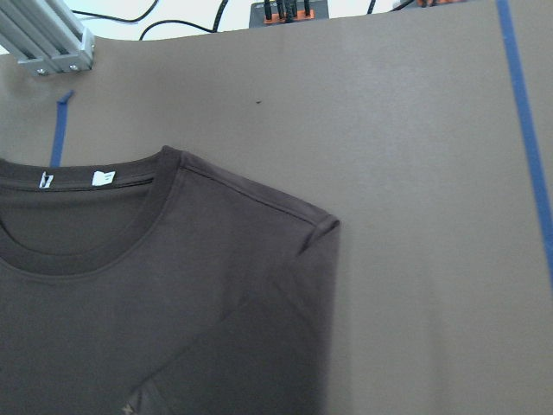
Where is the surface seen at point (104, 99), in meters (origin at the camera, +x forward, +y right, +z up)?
(0.375, -0.163, 0.100)

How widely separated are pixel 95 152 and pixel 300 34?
0.707 ft

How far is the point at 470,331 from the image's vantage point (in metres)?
0.280

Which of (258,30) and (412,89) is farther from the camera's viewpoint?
(258,30)

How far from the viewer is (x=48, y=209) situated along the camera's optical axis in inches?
13.77

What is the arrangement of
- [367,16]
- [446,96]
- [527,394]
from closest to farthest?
[527,394] → [446,96] → [367,16]

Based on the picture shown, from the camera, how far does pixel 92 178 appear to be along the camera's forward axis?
35.2 centimetres

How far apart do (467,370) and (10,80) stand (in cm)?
47.6

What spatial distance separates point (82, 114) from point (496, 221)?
1.205 ft

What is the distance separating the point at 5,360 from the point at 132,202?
0.158m

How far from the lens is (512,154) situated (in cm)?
31.2

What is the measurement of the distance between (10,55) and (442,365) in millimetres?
483

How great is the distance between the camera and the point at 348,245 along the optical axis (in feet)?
1.012

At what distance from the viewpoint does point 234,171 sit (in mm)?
339

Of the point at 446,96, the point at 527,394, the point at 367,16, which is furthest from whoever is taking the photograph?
the point at 367,16

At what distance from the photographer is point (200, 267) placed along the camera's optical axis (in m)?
0.318

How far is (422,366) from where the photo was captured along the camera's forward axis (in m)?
0.278

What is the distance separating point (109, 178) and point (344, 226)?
0.677ft

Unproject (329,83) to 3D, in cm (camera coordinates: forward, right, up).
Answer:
(35.0, 4.6, 10.7)

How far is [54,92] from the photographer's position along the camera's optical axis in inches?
15.09

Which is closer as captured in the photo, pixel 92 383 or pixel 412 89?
pixel 92 383

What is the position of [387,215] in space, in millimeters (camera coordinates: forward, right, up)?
(311, 86, -7)
